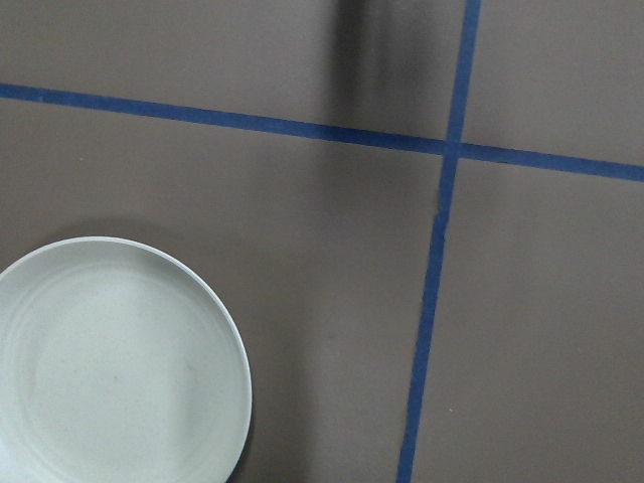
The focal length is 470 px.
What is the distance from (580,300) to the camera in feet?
0.99

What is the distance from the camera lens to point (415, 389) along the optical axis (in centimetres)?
30.9

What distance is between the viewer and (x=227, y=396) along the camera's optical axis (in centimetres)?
31.5

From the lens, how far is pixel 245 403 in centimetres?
31.3

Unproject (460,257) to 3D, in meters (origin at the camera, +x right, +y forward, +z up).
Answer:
(0.090, 0.305, -0.011)

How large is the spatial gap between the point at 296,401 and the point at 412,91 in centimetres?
22.0

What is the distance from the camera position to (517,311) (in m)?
0.30

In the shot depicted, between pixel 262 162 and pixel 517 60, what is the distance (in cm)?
17.8

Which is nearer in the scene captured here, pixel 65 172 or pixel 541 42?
pixel 541 42

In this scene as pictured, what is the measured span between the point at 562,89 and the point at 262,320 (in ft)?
0.81

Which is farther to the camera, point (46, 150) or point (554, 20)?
point (46, 150)

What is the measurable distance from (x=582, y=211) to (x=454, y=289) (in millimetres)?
95

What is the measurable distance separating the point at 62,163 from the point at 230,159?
0.12 meters

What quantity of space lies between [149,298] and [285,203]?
11.3 centimetres

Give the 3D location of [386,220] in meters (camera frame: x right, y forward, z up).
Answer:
(0.042, 0.307, 0.013)

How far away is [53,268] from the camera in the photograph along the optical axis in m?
0.31

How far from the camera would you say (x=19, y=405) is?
0.33m

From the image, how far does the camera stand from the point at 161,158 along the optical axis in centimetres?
31.5

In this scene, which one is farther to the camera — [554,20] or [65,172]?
[65,172]

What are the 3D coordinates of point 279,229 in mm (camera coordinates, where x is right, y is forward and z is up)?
(-30, 312, 7)

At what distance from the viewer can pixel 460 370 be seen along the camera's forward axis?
307 millimetres
